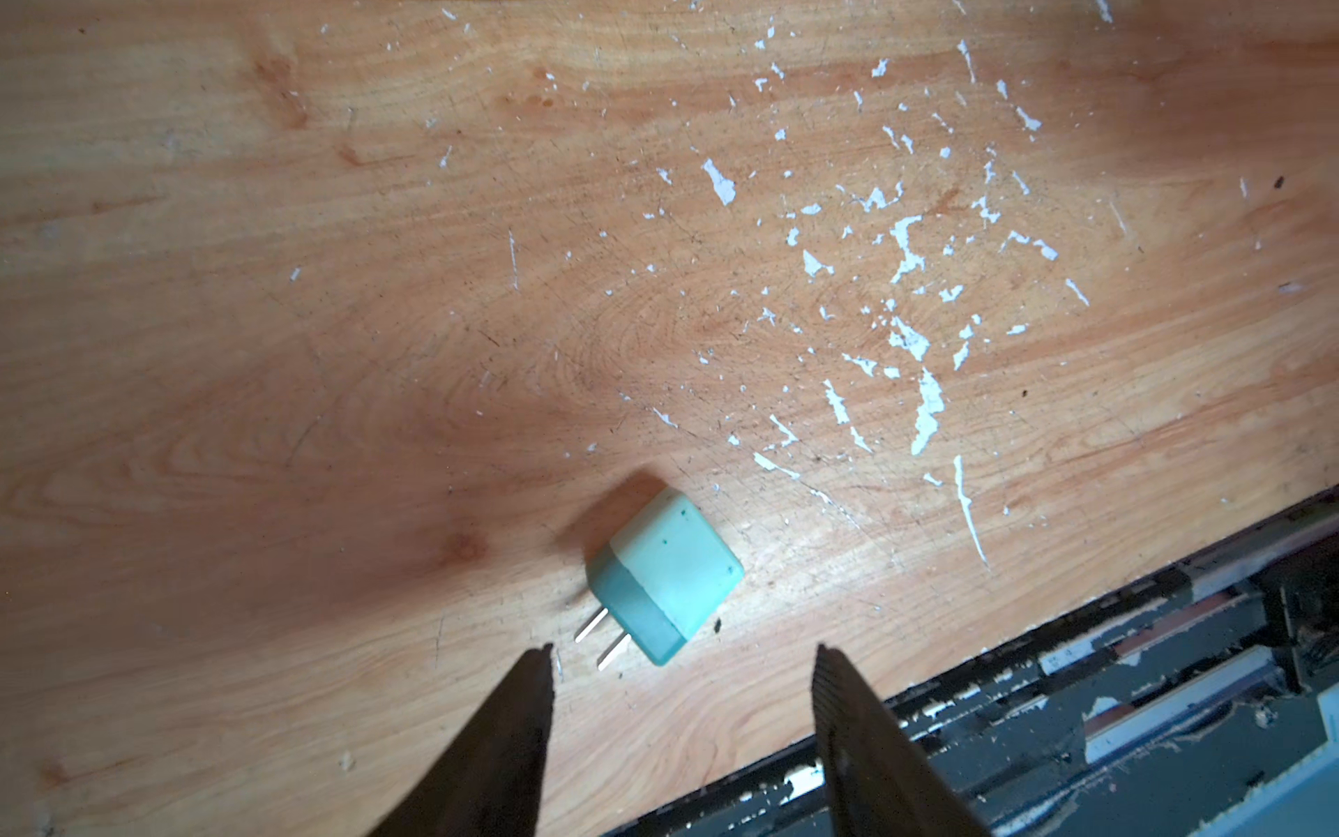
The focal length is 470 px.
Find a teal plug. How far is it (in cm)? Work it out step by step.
Position in the image: (667, 570)
Endpoints: (606, 545), (694, 634)
Span in the image = √((694 - 606)² + (634 - 545)²) = 125 px
True span ≈ 4.3 cm
Depth = focal length × true span / span in the image = 470 × 4.3 / 125 = 16.2 cm
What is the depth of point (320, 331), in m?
0.167
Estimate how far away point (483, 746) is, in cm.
6.8
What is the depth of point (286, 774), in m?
0.159
